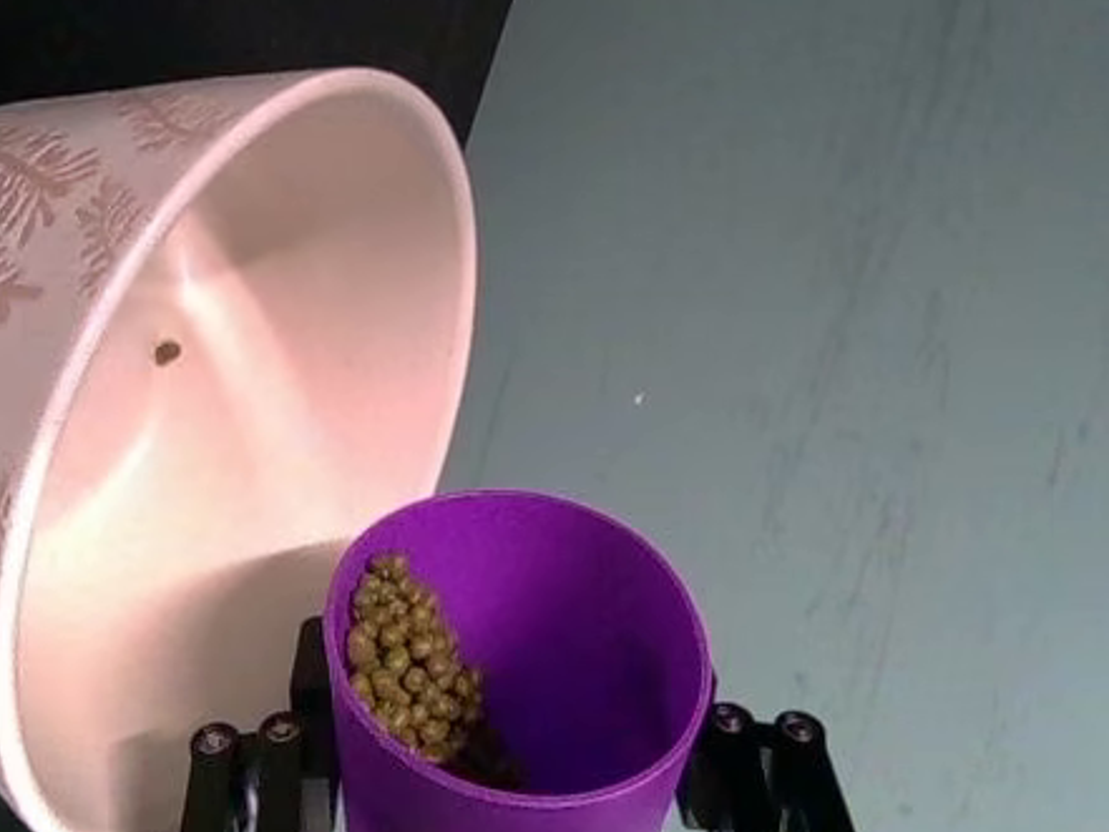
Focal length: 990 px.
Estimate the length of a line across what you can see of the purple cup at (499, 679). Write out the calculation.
True size ≈ 5.2 cm
Edge pixels: (333, 690), (709, 667)
Size in the image = sqrt((709 - 333)^2 + (690 - 667)^2) = 377 px
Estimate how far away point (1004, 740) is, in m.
0.540
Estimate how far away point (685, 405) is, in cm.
63.0
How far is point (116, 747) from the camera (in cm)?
17.1
